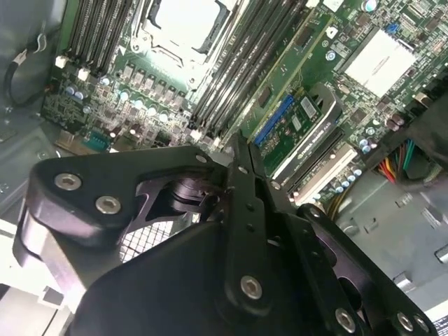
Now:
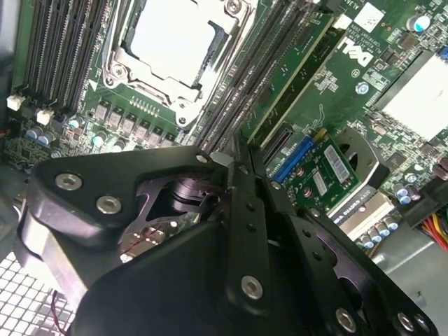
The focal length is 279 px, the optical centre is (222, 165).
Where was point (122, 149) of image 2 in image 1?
[142, 105]
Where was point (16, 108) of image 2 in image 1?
[62, 66]
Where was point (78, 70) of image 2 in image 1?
[112, 37]
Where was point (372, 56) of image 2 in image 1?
[337, 30]
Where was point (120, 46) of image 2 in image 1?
[147, 18]
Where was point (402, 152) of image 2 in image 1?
[363, 109]
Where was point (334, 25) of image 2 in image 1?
[306, 4]
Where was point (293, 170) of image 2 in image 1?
[278, 121]
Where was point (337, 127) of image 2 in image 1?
[312, 87]
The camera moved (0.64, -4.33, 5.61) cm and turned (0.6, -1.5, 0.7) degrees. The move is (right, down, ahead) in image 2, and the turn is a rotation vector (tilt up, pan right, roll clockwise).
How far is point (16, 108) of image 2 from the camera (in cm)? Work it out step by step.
Match in image 1: (62, 66)
Lens distortion: small
Corrected for the turn = (62, 66) rotated by (-0.6, 1.5, -0.7) degrees = (71, 73)
Parallax in x = 71 - 16 = 55 px
Pixels from centre = 71 - 222 = -151 px
Depth = (focal length × move right - pixels from centre × move ahead) / parallax = (279 × 0.64 - (-151) × 5.61) / 55 = (178.56 - (-847.11)) / 55 = 1025.67 / 55 = 18.6 cm
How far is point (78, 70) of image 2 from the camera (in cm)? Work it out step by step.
Match in image 1: (112, 37)
Lens distortion: small
Corrected for the turn = (112, 37) rotated by (-0.6, 1.5, -0.7) degrees = (119, 43)
Parallax in x = 119 - 78 = 41 px
Pixels from centre = 119 - 222 = -103 px
Depth = (focal length × move right - pixels from centre × move ahead) / parallax = (279 × 0.64 - (-103) × 5.61) / 41 = (178.56 - (-577.83)) / 41 = 756.39 / 41 = 18.4 cm
